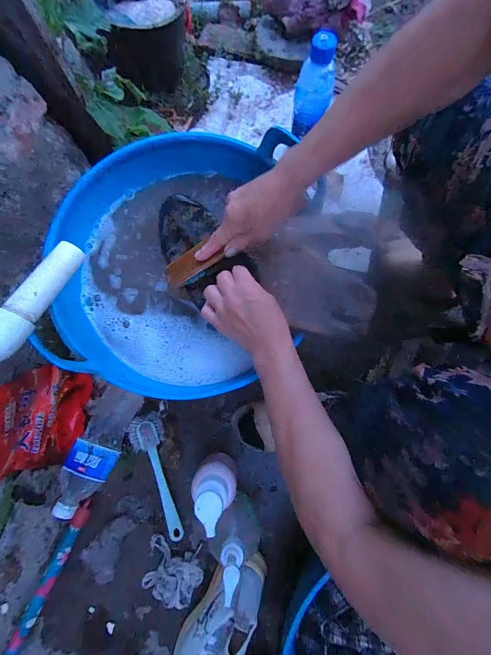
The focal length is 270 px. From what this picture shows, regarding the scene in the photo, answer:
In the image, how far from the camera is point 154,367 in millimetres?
409

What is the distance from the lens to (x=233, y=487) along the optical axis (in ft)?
1.285

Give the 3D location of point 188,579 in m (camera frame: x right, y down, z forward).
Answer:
(-0.092, 0.408, 0.441)

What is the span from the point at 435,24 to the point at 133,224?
1.394ft

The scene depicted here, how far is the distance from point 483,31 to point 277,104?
613mm

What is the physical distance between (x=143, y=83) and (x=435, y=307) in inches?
32.95

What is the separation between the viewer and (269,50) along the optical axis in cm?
69.0

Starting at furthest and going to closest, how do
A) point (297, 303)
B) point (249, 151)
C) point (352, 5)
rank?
point (352, 5), point (249, 151), point (297, 303)

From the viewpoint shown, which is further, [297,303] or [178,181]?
[178,181]

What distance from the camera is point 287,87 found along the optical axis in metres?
0.693

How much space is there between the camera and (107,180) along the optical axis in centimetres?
44.7

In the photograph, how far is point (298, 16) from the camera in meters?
0.651

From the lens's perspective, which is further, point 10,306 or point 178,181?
point 178,181

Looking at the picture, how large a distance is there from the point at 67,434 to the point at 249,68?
0.947 meters

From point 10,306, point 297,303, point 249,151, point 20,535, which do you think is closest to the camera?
point 10,306

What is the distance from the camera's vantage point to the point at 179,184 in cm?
47.6

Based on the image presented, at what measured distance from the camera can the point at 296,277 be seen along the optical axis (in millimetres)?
363

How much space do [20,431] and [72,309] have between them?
0.258 m

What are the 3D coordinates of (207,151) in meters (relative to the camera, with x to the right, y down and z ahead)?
(-0.062, -0.283, 0.437)

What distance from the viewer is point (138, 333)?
0.423 m

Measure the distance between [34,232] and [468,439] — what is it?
1.766 feet

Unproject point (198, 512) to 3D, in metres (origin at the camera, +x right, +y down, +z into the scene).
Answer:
(-0.058, 0.230, 0.338)

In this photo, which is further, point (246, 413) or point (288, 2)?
point (288, 2)
